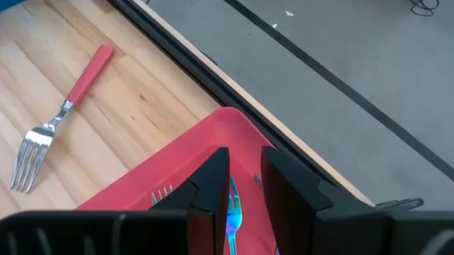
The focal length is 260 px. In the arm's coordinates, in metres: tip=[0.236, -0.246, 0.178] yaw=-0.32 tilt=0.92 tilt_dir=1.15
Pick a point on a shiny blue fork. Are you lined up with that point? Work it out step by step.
Shiny blue fork: pixel (235, 215)
Spot straight below the gripper: (208, 224)
Offset right in the picture ~ 0.024 m
Offset up in the picture ~ 0.005 m
Picture right, in the arm's axes = (cos(yaw), sin(yaw)) = (cos(-0.32), sin(-0.32)) = (0.949, -0.315)
Picture up, in the arm's axes = (-sin(yaw), cos(yaw)) = (0.315, 0.949)
Move = offset right * picture right + offset up * picture up = 0.024 * (0.949, -0.315) + 0.005 * (0.315, 0.949) = (0.024, -0.003) m
Target = tip + move = (0.236, -0.246) + (0.024, -0.003) = (0.260, -0.249) m
Length of the move = sqrt(0.024**2 + (-0.003)**2) = 0.024 m
Lined up (within 0.02 m)? 0.024 >= 0.02, so no
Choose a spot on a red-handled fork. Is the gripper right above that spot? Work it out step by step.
Red-handled fork: pixel (35, 144)
Spot straight below the gripper: (208, 224)
Offset right in the picture ~ -0.173 m
Offset up in the picture ~ 0.063 m
Picture right, in the arm's axes = (cos(yaw), sin(yaw)) = (cos(-0.32), sin(-0.32)) = (0.949, -0.315)
Picture up, in the arm's axes = (-sin(yaw), cos(yaw)) = (0.315, 0.949)
Move = offset right * picture right + offset up * picture up = -0.173 * (0.949, -0.315) + 0.063 * (0.315, 0.949) = (-0.144, 0.114) m
Target = tip + move = (0.236, -0.246) + (-0.144, 0.114) = (0.092, -0.132) m
Length of the move = sqrt((-0.144)**2 + 0.114**2) = 0.184 m
Lined up (within 0.02 m)? 0.184 >= 0.02, so no
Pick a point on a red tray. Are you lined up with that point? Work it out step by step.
Red tray: pixel (226, 129)
Spot straight below the gripper: (208, 224)
Offset right in the picture ~ 0.014 m
Offset up in the picture ~ 0.092 m
Picture right, in the arm's axes = (cos(yaw), sin(yaw)) = (cos(-0.32), sin(-0.32)) = (0.949, -0.315)
Picture up, in the arm's axes = (-sin(yaw), cos(yaw)) = (0.315, 0.949)
Move = offset right * picture right + offset up * picture up = 0.014 * (0.949, -0.315) + 0.092 * (0.315, 0.949) = (0.042, 0.083) m
Target = tip + move = (0.236, -0.246) + (0.042, 0.083) = (0.278, -0.163) m
Length of the move = sqrt(0.042**2 + 0.083**2) = 0.093 m
Lined up (within 0.02 m)? 0.093 >= 0.02, so no
